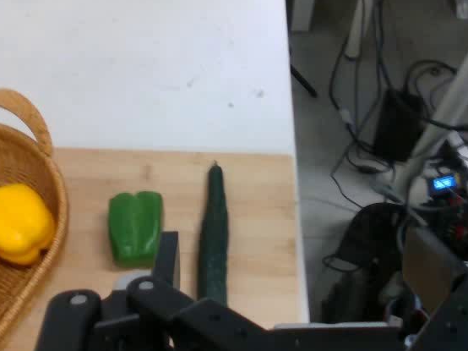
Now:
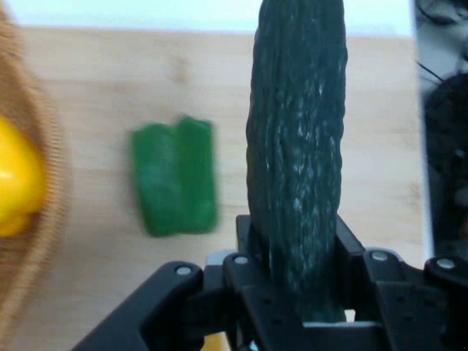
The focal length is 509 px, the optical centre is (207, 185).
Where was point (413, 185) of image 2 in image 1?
[290, 240]
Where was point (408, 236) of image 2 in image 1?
[287, 272]
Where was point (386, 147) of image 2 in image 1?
[273, 218]
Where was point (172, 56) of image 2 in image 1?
[140, 163]
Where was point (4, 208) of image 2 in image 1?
[27, 239]
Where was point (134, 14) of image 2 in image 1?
[118, 140]
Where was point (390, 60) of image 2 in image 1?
[277, 167]
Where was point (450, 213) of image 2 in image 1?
[375, 313]
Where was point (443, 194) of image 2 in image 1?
[368, 298]
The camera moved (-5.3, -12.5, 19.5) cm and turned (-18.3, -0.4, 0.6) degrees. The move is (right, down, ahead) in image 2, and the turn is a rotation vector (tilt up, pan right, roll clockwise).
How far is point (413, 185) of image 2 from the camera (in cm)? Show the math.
Same point in image 1: (290, 240)
Lens distortion: small
Corrected for the turn = (290, 240) rotated by (18.3, 0.4, -0.6) degrees = (295, 75)
Disparity in x = 295 - 413 = -118 px
Pixels from centre = 295 - 207 = 88 px
Depth = (focal length * move right - pixels from centre * move ahead) / disparity = (509 * (-5.3) - 88 * 19.5) / (-118) = (-2697.7 - 1716) / (-118) = -4413.7 / (-118) = 37.4 cm
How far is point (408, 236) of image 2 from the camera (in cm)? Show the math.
Same point in image 1: (287, 272)
Lens distortion: small
Corrected for the turn = (287, 272) rotated by (18.3, 0.4, -0.6) degrees = (290, 107)
Disparity in y = 107 - 236 = -129 px
Pixels from centre = 107 - 185 = -78 px
Depth = (focal length * move down - pixels from centre * move ahead) / disparity = (509 * (-12.5) - (-78) * 19.5) / (-129) = (-6362.5 - (-1521)) / (-129) = -4841.5 / (-129) = 37.5 cm
